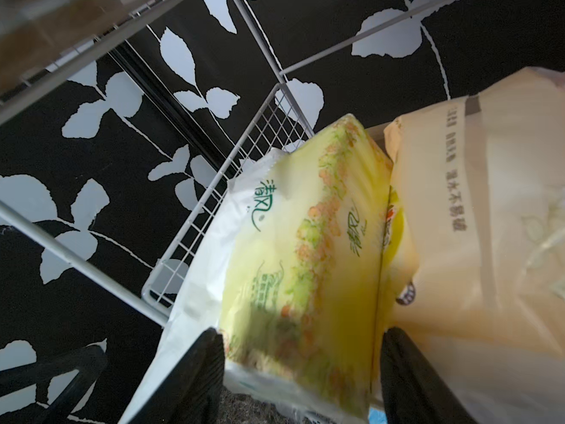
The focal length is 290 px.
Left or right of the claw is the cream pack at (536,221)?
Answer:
right
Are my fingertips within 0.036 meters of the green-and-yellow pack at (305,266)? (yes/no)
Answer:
yes
